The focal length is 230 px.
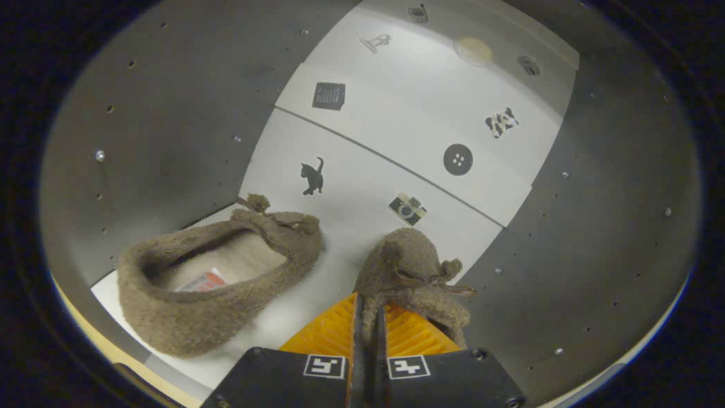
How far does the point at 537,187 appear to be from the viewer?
23.2cm

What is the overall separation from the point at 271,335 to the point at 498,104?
0.370m

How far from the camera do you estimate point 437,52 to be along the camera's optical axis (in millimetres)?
215

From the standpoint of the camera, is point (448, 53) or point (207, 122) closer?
point (207, 122)

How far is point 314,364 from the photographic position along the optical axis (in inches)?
2.38

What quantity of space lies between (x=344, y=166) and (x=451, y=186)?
0.133m

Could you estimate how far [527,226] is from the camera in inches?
8.62

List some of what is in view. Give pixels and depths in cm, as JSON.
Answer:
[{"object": "button", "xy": [458, 159], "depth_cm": 25.3}, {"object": "white back panel", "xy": [402, 127], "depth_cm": 25.0}, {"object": "cat", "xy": [312, 177], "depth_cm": 27.8}]

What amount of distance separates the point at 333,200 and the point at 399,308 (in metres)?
0.189

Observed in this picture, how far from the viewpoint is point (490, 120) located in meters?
0.234

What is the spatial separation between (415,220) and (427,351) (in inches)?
8.41

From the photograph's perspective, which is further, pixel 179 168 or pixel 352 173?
pixel 352 173

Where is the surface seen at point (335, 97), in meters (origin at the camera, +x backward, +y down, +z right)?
(-0.246, -0.147, -0.033)

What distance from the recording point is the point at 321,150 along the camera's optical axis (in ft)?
0.875

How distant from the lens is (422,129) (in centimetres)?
24.9

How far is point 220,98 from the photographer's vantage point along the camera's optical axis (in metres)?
0.150

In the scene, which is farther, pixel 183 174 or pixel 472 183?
pixel 472 183

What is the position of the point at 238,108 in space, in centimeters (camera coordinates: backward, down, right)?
(-18.7, -11.1, -12.5)
